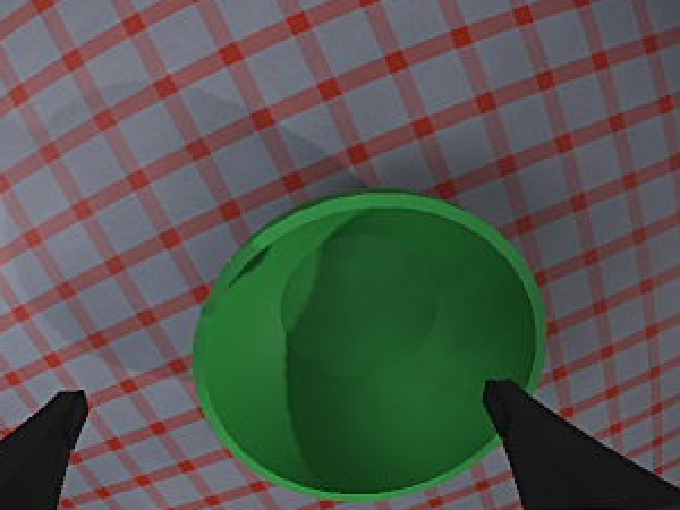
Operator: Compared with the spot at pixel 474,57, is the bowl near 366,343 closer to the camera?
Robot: no
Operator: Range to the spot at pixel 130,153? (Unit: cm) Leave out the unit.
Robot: 15.2
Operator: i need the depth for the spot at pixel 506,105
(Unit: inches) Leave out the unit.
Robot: 6.2
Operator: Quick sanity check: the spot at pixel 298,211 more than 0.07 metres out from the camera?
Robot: yes
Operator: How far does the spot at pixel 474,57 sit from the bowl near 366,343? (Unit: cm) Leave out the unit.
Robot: 9.1
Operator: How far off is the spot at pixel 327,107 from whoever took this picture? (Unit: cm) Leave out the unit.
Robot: 15.3
